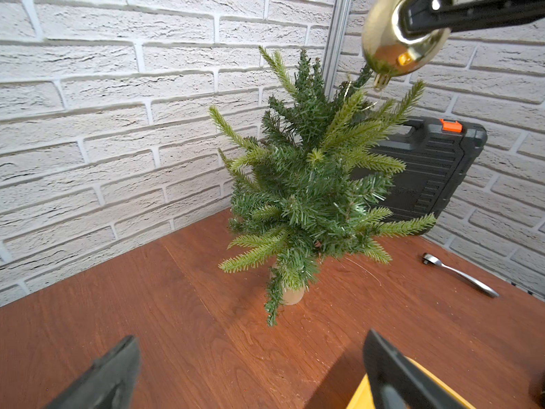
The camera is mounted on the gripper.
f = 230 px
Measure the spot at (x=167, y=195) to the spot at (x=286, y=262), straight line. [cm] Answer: Approximately 39.9 centimetres.
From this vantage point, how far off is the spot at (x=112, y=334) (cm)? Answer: Approximately 37.2 centimetres.
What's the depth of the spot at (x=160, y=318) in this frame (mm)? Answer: Approximately 405 millimetres.
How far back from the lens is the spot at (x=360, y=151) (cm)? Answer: Approximately 30.8 centimetres.
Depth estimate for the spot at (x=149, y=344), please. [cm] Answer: Approximately 36.9 centimetres.
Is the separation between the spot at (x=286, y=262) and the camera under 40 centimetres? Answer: Yes.
